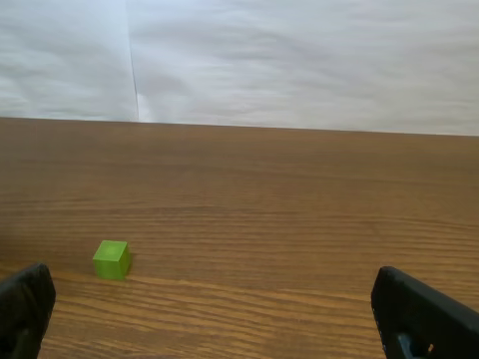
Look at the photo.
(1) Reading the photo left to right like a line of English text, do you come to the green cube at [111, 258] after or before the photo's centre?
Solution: before
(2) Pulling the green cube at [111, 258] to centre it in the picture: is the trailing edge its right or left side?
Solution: left
